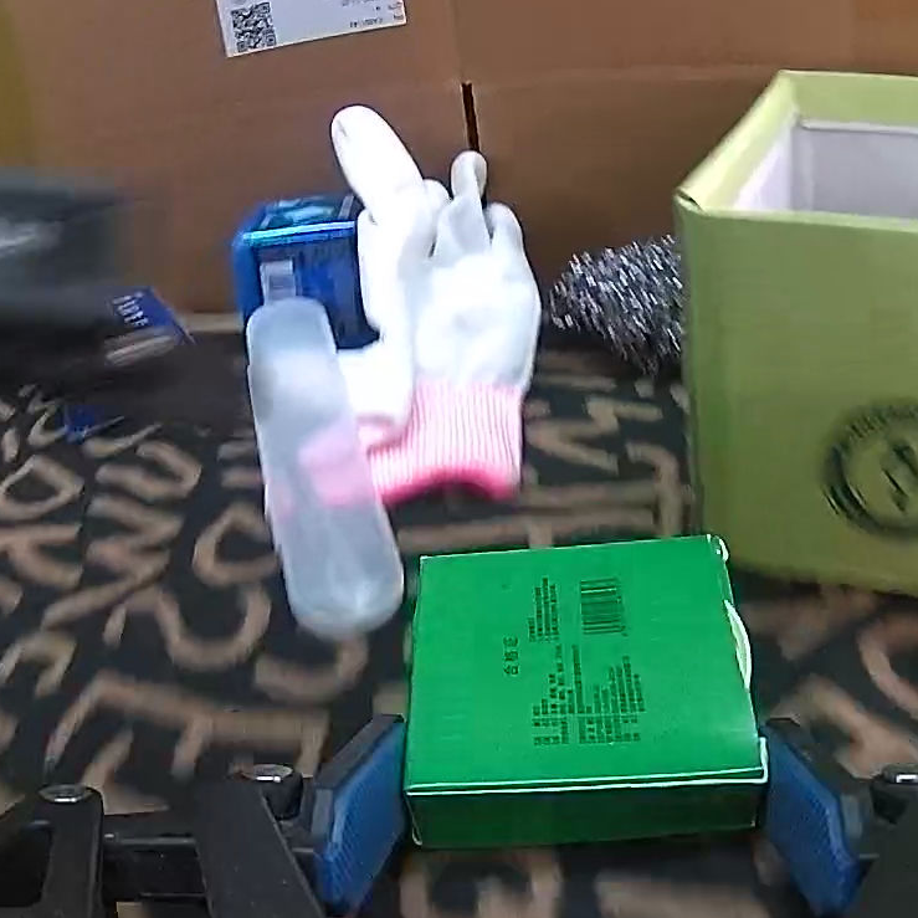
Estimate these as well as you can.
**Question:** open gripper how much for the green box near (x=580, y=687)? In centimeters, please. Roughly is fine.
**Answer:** 5 cm

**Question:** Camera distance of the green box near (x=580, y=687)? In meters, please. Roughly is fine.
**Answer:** 0.13 m

